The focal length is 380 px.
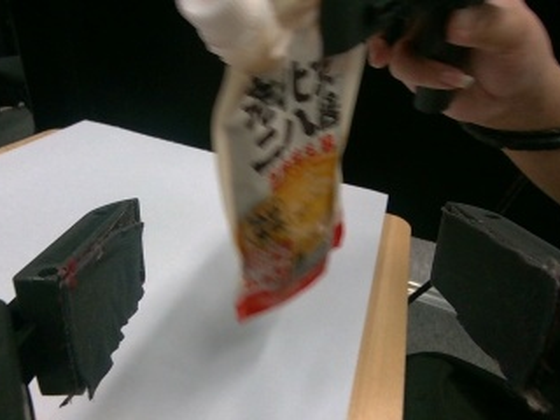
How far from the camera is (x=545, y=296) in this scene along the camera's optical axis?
0.07 metres

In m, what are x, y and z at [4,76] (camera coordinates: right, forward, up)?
(-1.119, 1.459, 0.544)

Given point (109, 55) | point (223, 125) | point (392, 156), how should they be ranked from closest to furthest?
point (223, 125)
point (392, 156)
point (109, 55)

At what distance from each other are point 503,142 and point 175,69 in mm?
1134

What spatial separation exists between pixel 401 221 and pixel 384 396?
27.2 centimetres

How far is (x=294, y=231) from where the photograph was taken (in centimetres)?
18.0

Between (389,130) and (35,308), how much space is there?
44.37 inches

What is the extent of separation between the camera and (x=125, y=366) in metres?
0.26

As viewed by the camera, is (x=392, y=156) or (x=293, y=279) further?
(x=392, y=156)

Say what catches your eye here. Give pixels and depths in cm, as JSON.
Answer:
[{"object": "pouch", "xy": [286, 175], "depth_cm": 16.5}]

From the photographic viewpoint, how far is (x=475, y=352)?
1155mm

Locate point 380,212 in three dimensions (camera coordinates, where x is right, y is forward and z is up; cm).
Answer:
(12.5, 48.7, -0.3)

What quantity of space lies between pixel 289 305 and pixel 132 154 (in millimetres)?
344

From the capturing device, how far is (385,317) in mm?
361

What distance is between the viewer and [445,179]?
3.776ft

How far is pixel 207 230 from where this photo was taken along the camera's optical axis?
40.6 centimetres

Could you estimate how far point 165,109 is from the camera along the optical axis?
1310 mm

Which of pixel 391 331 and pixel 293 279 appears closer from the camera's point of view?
pixel 293 279
